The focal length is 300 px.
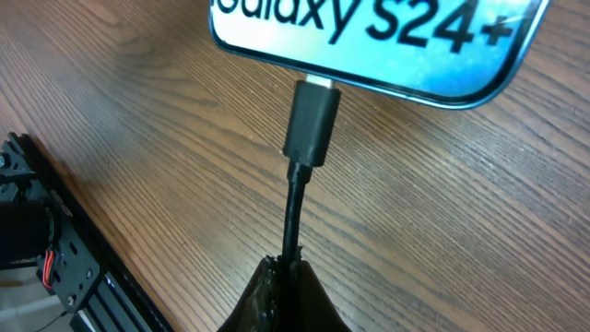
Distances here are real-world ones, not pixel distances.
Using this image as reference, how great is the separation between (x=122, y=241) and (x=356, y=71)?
0.353 meters

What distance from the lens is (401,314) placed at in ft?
0.717

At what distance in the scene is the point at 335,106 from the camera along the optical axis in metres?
0.073

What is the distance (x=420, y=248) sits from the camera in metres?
0.216

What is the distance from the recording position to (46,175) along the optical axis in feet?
1.203

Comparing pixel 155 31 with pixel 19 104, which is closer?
pixel 155 31

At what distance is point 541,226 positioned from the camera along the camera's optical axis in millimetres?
190

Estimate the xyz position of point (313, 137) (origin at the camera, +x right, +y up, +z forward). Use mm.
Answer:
(5, 7, 74)

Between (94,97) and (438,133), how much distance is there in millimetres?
381

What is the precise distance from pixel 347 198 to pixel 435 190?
65 mm

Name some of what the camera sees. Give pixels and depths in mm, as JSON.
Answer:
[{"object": "stiff connector", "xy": [310, 124], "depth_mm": 74}]

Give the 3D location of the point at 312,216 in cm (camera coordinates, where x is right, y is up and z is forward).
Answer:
(1.7, -4.3, 24.8)

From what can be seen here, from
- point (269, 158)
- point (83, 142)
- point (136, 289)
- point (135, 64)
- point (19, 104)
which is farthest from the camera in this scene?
point (19, 104)

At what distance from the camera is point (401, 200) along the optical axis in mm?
223

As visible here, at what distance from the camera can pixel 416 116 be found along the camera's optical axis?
222mm

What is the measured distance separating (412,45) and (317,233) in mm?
206

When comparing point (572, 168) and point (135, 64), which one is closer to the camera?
point (572, 168)

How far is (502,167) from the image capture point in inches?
7.86
